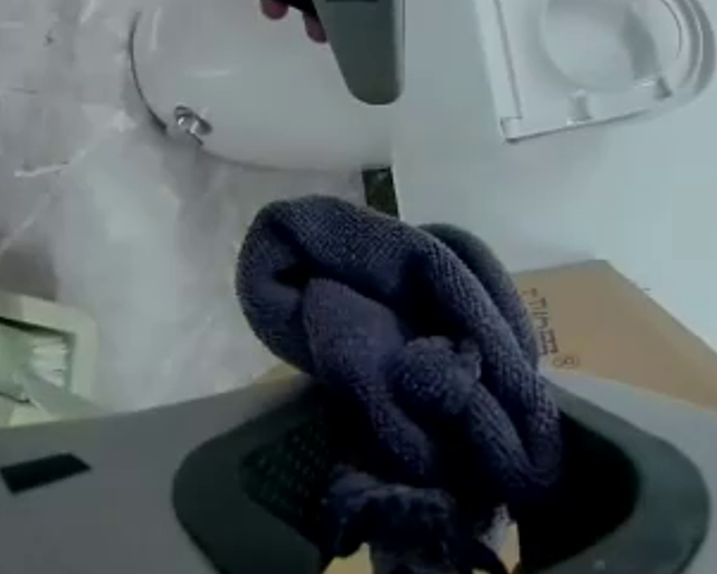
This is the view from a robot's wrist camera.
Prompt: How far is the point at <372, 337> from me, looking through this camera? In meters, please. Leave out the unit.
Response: 0.086

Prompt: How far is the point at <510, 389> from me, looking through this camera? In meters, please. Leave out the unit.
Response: 0.081

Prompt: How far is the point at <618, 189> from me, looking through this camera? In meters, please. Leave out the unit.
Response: 0.752

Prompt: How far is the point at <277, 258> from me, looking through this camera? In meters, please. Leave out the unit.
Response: 0.096

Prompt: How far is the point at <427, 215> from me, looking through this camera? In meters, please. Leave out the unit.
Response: 0.981

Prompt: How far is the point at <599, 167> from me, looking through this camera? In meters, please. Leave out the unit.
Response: 0.756

